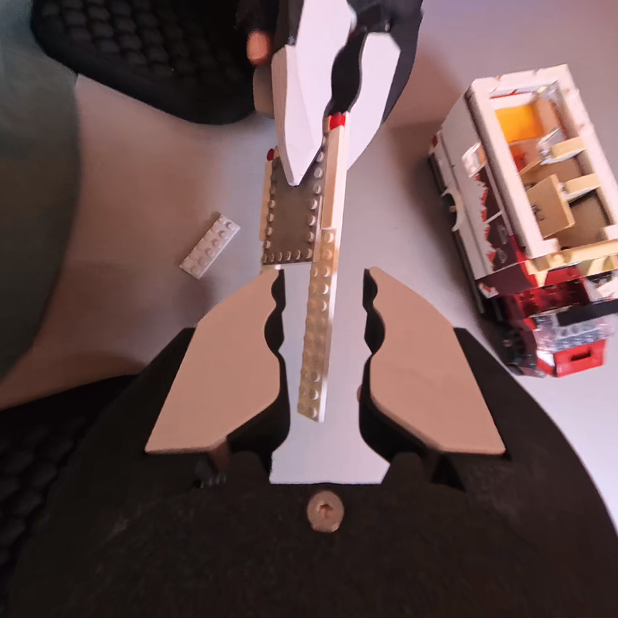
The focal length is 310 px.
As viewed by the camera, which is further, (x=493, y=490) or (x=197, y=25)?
(x=197, y=25)

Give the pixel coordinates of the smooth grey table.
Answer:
[416,226]

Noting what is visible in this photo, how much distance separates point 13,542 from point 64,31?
0.329 meters

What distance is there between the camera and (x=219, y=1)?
23.0 cm

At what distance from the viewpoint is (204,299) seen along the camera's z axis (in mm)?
222

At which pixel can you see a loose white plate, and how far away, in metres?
(211, 244), 0.226 metres

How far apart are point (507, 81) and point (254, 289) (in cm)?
19.9

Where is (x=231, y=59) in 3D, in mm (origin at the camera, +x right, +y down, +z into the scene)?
(-57, -186, 225)

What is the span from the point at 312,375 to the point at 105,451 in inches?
3.55

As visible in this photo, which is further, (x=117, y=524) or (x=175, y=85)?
(x=175, y=85)

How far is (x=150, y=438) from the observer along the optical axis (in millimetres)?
67

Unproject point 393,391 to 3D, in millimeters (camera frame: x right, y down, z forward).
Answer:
(20, 19, 74)

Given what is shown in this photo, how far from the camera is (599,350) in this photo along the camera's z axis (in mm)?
184

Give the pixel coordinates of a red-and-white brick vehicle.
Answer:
[533,218]

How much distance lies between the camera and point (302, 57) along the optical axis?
128 mm

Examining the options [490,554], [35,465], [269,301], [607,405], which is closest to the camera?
[490,554]

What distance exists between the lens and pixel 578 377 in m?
0.219

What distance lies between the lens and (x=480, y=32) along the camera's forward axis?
0.253 metres

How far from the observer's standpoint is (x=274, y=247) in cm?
16.5

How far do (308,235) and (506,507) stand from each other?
12.3 cm
